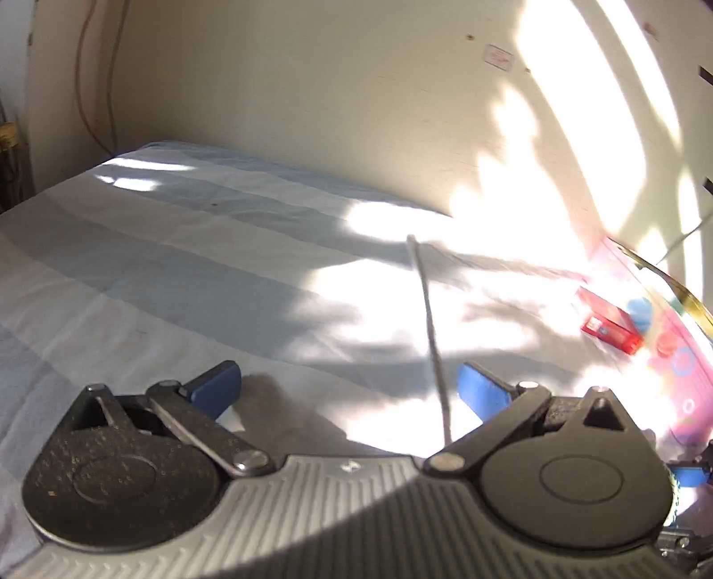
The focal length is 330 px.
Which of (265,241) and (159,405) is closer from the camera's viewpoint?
(159,405)

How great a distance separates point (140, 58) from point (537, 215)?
2.043ft

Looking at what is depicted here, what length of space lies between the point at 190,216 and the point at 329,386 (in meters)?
0.19

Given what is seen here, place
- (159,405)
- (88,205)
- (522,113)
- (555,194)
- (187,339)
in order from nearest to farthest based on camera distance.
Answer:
(159,405) < (187,339) < (88,205) < (522,113) < (555,194)

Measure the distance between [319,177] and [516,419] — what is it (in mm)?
374

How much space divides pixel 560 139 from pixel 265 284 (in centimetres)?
39.2

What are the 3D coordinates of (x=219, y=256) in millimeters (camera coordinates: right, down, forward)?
(-92, -22, 227)

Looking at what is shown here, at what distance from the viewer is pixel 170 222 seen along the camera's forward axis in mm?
244

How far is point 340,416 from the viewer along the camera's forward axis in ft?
0.51

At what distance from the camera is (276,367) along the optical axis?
0.17m

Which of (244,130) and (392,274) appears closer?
(392,274)

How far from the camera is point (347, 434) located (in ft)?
0.48

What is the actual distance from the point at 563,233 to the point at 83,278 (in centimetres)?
54.5

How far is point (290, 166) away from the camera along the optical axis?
0.41m

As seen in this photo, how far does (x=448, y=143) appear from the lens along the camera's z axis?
370 millimetres

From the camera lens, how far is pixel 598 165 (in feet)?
1.09

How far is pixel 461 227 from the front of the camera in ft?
1.28

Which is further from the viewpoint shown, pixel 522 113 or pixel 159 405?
pixel 522 113

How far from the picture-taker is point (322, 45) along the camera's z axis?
321 millimetres

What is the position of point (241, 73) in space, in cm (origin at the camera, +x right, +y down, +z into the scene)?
(-13.7, -27.5, 35.1)

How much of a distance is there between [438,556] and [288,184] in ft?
1.21

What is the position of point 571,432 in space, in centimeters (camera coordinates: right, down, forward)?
(5.4, 3.5, 6.2)

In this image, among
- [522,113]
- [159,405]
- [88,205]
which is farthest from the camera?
[522,113]
